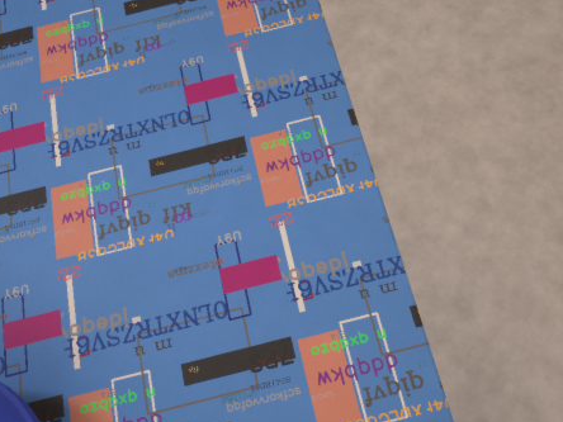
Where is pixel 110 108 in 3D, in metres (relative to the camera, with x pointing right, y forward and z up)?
(-0.131, 0.390, 0.078)

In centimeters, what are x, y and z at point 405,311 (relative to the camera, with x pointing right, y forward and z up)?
(7.9, 30.8, -6.4)

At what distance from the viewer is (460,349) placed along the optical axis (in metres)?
1.177

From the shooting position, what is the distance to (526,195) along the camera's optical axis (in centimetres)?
130.1

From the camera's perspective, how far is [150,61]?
0.402 m

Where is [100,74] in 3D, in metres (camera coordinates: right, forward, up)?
(-0.142, 0.403, 0.108)

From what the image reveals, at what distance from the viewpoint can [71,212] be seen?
0.361 m

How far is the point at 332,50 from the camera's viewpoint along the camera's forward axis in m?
0.387

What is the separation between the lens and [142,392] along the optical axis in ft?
1.011

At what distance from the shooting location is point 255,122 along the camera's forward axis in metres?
0.371

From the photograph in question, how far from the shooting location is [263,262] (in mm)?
331

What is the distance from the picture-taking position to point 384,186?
4.449ft

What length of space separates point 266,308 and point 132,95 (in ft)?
0.654

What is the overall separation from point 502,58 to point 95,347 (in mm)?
1481
